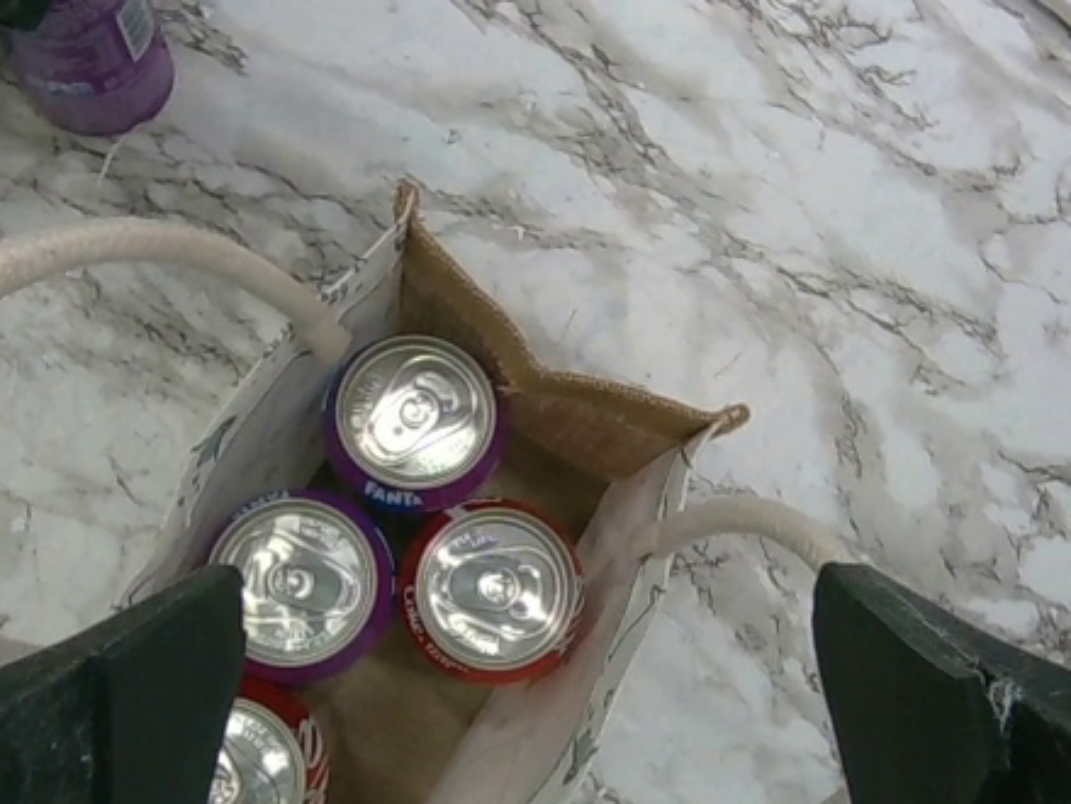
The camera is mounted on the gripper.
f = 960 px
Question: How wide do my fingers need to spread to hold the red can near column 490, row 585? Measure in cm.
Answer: Approx. 6.1cm.

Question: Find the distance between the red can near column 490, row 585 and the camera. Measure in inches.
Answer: Approx. 12.6in.

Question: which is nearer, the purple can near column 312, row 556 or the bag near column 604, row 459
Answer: The purple can.

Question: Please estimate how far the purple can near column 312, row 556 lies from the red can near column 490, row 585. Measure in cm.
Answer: Approx. 5.9cm.

